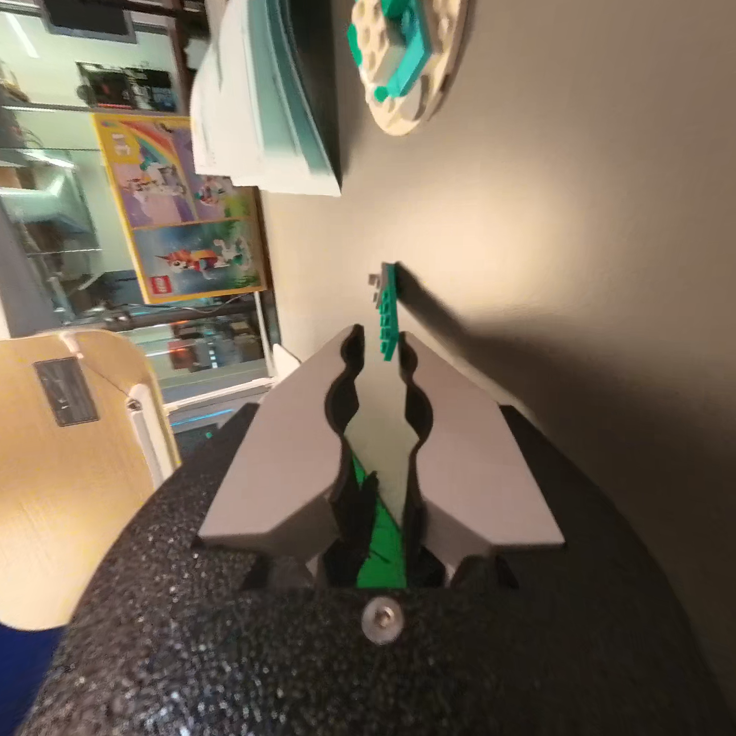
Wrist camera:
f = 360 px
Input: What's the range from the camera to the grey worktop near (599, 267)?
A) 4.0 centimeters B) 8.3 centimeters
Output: B
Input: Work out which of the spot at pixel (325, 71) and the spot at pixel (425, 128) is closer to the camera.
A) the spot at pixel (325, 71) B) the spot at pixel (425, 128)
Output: B
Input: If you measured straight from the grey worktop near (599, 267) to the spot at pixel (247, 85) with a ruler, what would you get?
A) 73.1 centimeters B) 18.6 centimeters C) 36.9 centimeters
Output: B
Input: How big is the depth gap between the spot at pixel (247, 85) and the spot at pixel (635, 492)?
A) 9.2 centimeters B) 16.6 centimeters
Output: A
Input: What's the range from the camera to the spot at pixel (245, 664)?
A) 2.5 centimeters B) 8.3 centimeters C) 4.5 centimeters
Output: C
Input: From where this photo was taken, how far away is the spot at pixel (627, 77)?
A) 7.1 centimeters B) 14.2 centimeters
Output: A
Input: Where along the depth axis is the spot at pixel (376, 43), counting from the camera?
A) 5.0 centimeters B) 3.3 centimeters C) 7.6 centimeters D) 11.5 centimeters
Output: D
